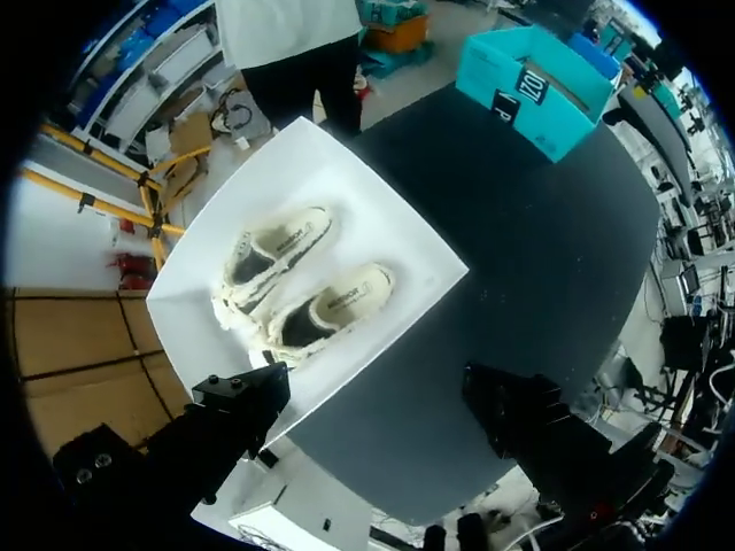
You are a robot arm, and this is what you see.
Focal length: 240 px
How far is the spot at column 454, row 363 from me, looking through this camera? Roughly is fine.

Its depth is about 14 in.

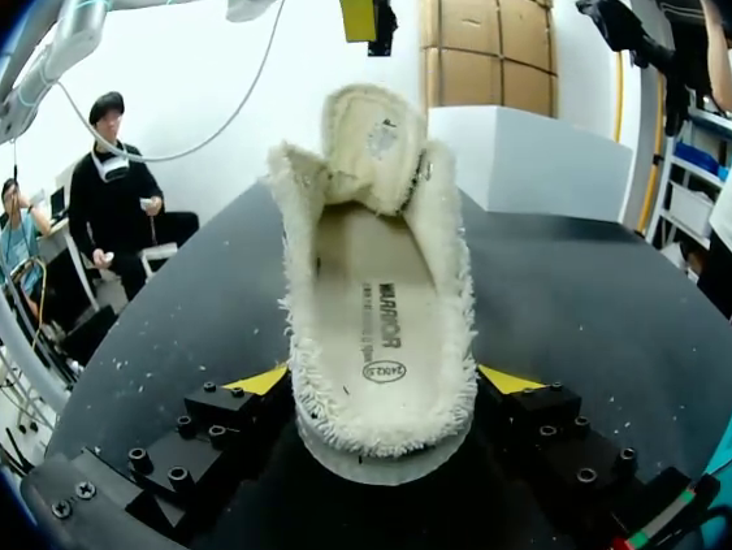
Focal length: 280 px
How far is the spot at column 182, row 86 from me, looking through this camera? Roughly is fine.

Its depth is about 43 in.

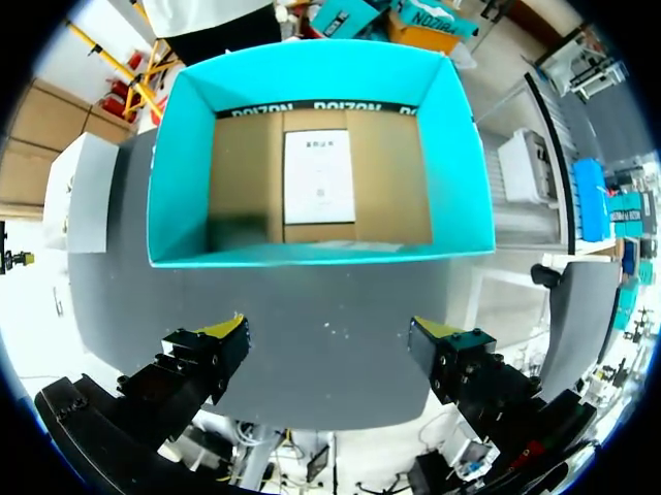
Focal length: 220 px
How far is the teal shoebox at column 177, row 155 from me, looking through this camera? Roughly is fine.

Its depth is about 9 in.

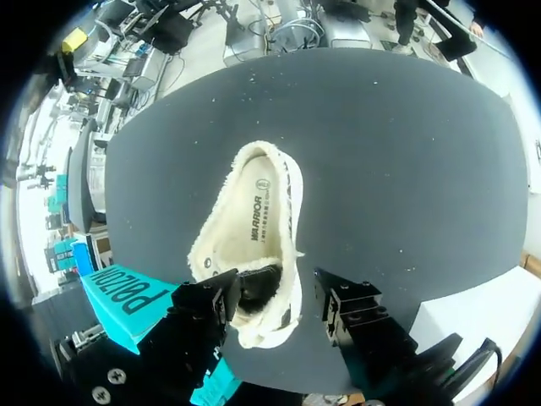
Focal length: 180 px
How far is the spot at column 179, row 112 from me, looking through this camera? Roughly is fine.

Its depth is about 10 in.

